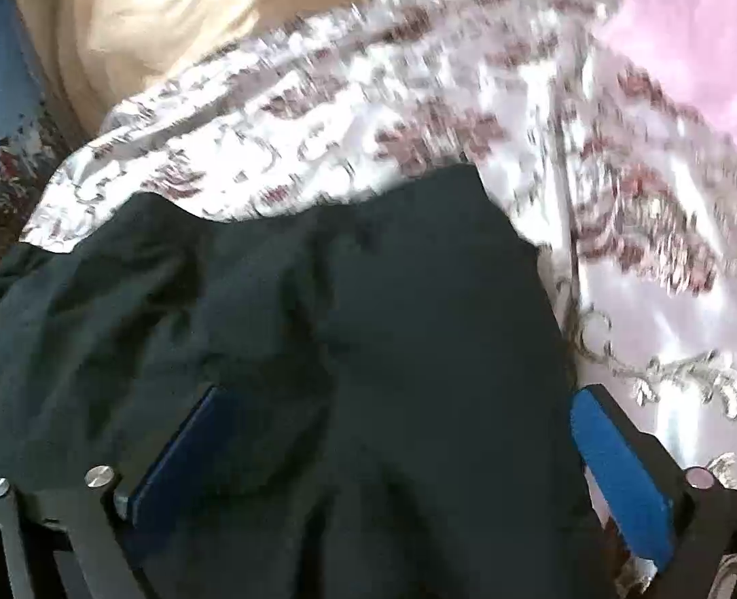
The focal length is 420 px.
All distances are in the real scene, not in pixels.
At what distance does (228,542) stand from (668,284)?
27.7cm

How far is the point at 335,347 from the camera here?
0.165 m

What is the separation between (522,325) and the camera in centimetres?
15.2

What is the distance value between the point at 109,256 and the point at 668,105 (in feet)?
1.904

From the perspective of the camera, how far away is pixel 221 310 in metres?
0.183

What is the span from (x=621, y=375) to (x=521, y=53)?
0.568m

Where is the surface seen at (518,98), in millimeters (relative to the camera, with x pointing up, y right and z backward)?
(245, 183, -452)

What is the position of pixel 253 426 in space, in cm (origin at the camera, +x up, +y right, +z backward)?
(-4.7, -4.3, -14.8)

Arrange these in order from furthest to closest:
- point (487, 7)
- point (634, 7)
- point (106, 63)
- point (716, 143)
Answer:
point (106, 63)
point (487, 7)
point (634, 7)
point (716, 143)

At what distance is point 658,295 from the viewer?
22.1cm

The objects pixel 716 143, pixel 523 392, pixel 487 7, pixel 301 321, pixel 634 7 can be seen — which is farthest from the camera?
pixel 487 7

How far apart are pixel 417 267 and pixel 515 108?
363 mm

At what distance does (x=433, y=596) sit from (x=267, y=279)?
0.146 meters

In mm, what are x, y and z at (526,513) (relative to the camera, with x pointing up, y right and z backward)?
(-68, 48, -113)

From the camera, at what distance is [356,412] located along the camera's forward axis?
148 mm

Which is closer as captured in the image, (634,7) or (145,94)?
(634,7)

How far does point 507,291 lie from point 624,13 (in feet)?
2.224

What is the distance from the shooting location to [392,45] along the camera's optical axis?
69.8cm

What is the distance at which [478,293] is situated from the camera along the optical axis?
0.165 metres

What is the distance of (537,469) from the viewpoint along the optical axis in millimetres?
120

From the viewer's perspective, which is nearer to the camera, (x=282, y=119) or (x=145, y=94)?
(x=282, y=119)

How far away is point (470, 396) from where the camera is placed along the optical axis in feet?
0.466

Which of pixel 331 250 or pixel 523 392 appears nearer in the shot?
pixel 523 392
